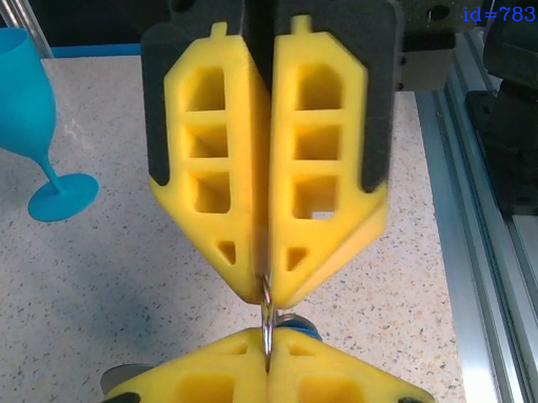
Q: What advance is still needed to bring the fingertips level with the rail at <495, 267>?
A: 206 mm
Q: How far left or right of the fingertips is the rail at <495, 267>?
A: right by 183 mm
